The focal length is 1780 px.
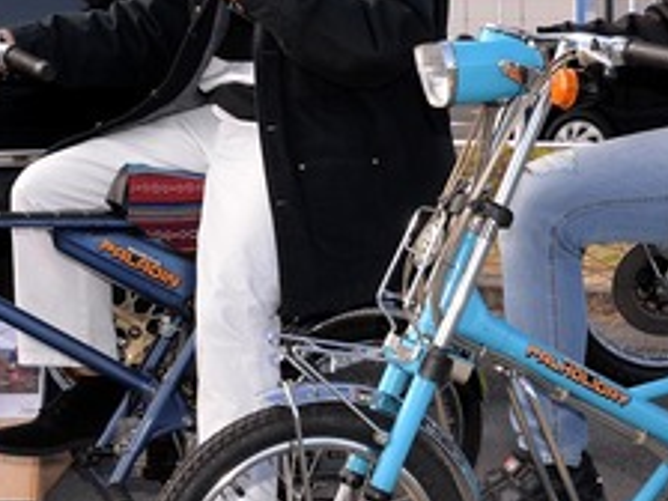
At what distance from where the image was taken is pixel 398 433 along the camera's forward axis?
330cm

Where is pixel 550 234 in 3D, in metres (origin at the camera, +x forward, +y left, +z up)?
(3.67, -0.45, 0.03)

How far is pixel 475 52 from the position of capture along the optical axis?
324cm

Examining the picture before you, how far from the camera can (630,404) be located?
3.57 m

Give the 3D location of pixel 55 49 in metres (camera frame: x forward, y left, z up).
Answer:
(4.44, 0.70, 0.50)

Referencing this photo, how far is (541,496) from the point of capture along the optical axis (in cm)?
363

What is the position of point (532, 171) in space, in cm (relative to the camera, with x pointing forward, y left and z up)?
(371, -42, 17)

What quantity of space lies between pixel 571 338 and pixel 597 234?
0.74ft

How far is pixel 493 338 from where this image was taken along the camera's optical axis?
3.40 metres

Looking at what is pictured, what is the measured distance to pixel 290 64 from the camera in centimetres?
400

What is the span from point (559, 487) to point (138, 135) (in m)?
1.55

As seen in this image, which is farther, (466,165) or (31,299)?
(31,299)

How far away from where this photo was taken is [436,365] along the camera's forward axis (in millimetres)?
3311

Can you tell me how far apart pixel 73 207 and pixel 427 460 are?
149 centimetres

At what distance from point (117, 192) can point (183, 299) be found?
0.31 metres

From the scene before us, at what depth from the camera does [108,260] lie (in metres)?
4.41

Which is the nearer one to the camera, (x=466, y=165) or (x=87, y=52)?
(x=466, y=165)

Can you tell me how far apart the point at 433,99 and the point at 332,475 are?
74 centimetres

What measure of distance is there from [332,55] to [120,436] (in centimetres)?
127

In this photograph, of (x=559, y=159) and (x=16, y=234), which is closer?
(x=559, y=159)

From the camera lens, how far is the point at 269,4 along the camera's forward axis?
368cm
